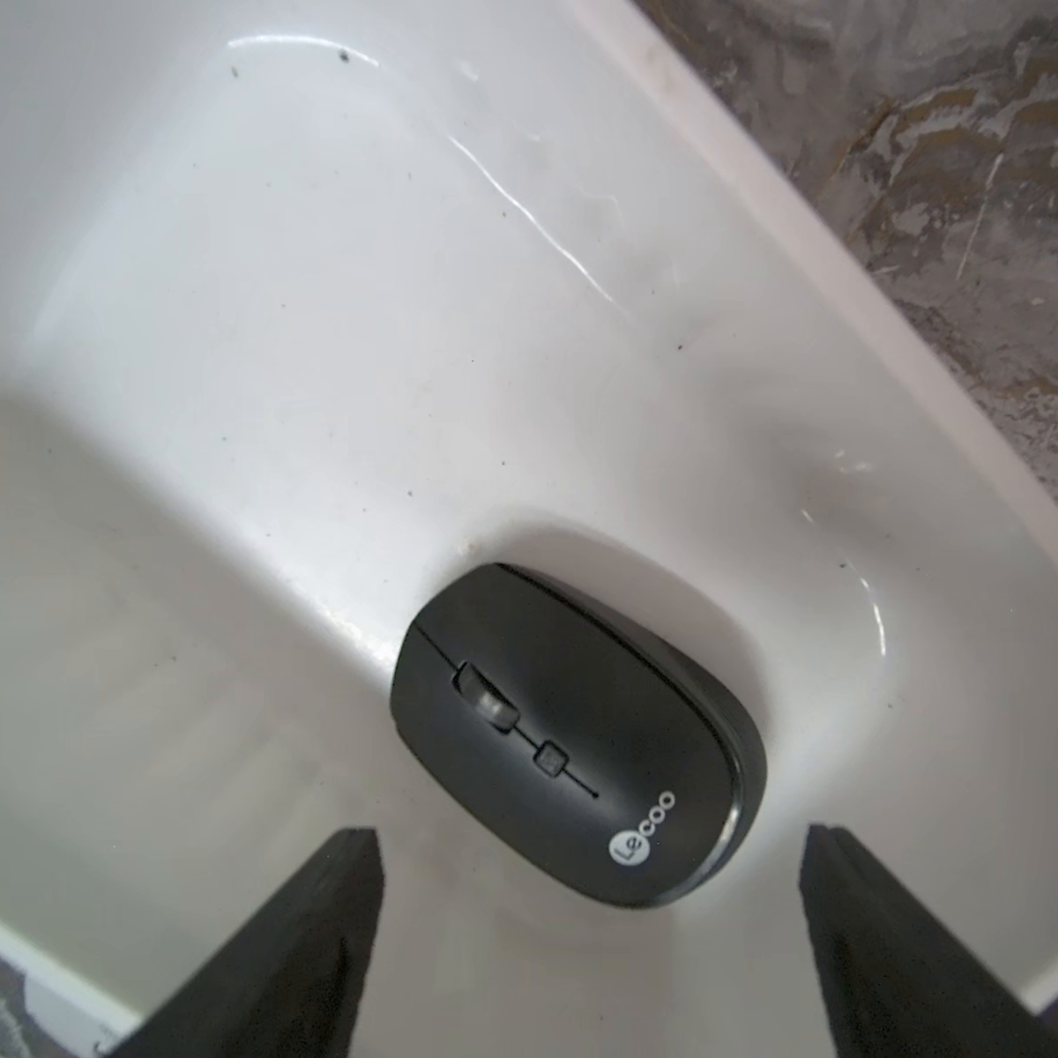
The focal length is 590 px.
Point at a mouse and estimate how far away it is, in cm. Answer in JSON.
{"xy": [574, 729], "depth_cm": 13.7}
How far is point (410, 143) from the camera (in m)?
0.133
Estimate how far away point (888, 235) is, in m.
0.140
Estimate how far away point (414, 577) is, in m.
0.155
